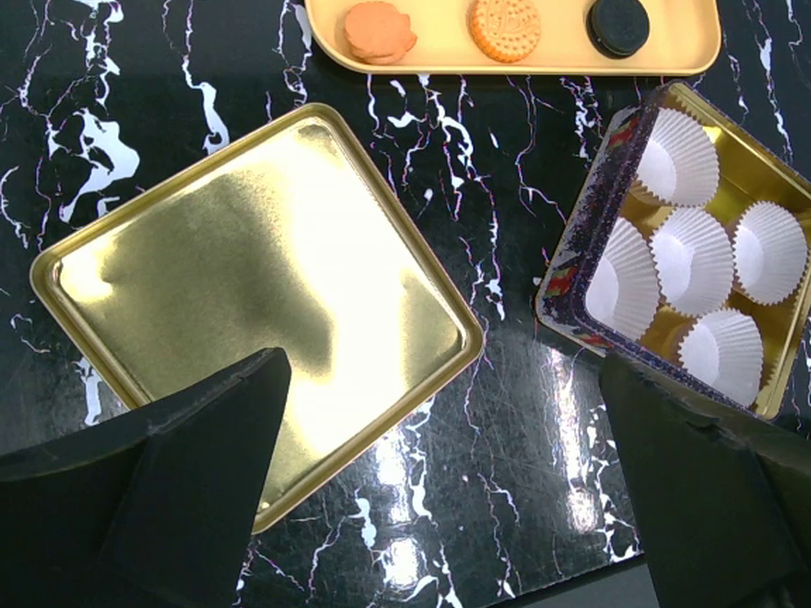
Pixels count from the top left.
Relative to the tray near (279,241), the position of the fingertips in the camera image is lower.
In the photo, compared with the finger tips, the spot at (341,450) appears lower.
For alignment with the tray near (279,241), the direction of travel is left.
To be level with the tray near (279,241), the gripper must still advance 13.7 centimetres.
